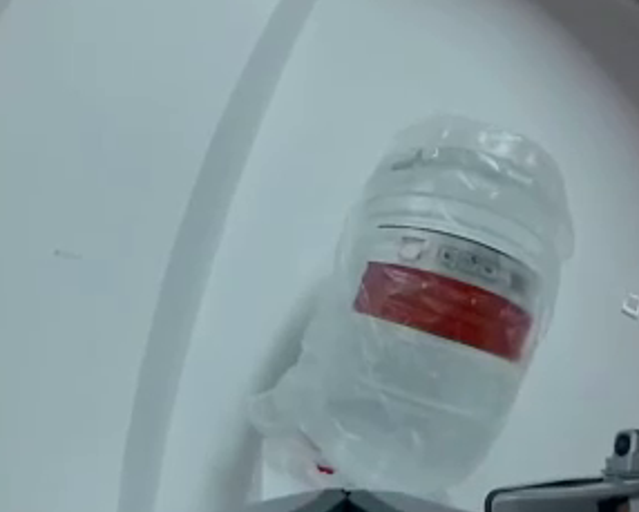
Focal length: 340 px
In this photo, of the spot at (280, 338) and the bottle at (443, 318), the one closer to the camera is the bottle at (443, 318).
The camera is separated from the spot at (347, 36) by 0.73 metres.
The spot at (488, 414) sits 0.33 metres from the camera.
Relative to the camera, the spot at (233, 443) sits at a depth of 0.46 metres.
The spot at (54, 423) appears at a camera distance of 0.38 metres.
